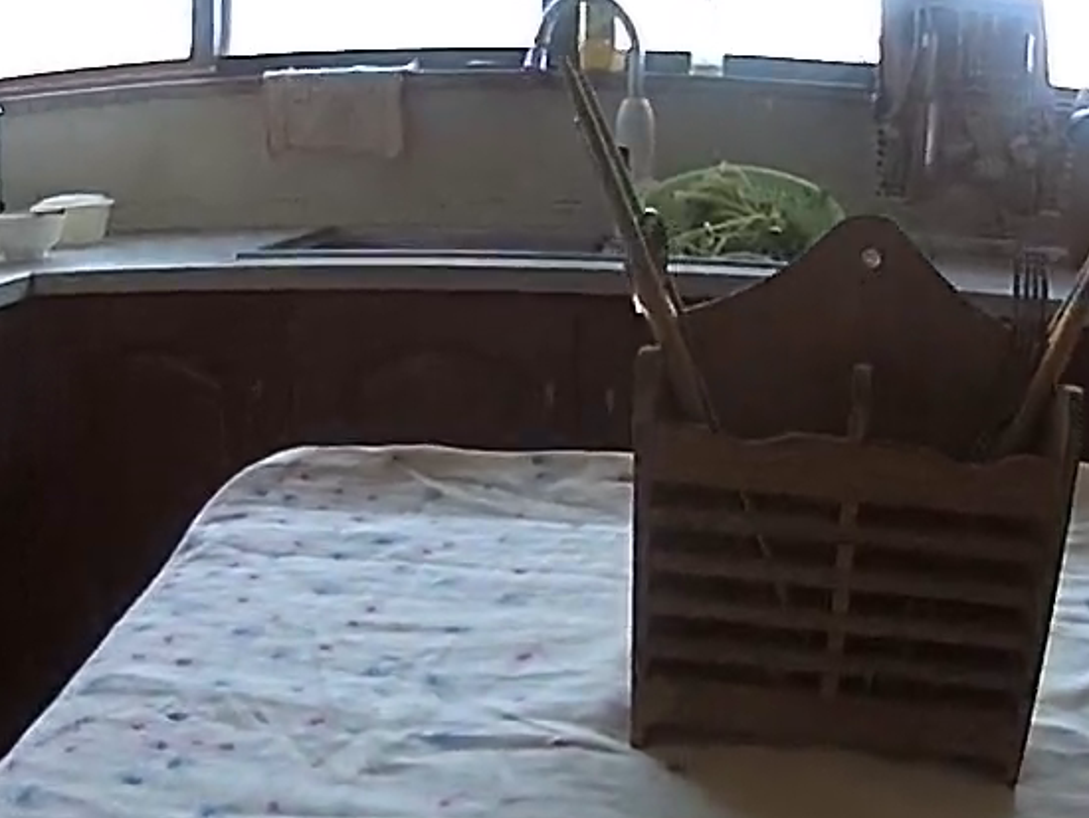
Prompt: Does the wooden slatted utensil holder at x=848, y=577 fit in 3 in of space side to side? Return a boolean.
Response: False

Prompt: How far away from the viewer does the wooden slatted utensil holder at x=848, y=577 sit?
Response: Looks like 39.8 cm.

